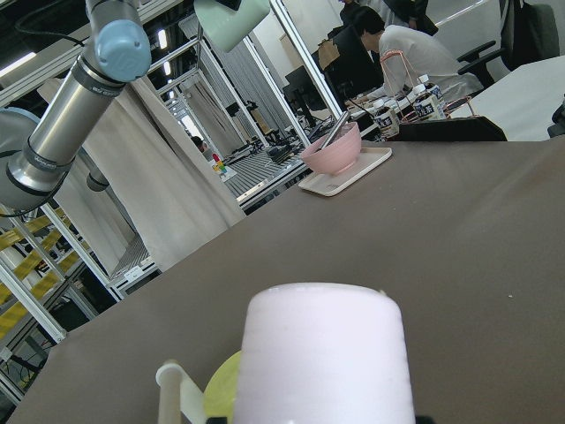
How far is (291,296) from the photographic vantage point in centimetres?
12.4

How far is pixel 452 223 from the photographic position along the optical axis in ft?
2.005

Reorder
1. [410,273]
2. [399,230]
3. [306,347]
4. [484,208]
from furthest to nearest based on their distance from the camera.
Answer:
[399,230] > [484,208] > [410,273] > [306,347]

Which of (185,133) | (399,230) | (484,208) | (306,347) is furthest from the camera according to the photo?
(185,133)

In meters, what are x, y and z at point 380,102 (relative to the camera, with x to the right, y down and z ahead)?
(0.291, -0.325, 1.220)

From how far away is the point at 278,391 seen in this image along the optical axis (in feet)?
0.362

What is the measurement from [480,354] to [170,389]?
0.918ft

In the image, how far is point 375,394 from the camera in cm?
10.9

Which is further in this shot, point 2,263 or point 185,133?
point 185,133

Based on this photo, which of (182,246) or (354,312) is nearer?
(354,312)

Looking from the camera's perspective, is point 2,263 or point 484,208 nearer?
point 484,208

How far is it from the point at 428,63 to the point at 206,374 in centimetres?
223.2

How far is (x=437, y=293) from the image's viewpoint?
0.491 meters

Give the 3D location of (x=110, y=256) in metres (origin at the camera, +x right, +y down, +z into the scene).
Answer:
(-0.945, 0.251, 2.232)

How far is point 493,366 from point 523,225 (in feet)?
0.731

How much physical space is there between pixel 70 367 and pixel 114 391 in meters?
0.362

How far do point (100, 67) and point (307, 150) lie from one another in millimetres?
802

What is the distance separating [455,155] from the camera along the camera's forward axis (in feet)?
2.734

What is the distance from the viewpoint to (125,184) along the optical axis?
6.038 ft

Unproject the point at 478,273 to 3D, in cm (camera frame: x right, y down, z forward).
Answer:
(23.0, 7.4, 48.1)

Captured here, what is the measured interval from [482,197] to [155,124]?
5.066 ft

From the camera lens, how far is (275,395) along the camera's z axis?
0.110 metres

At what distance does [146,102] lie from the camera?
5.785ft
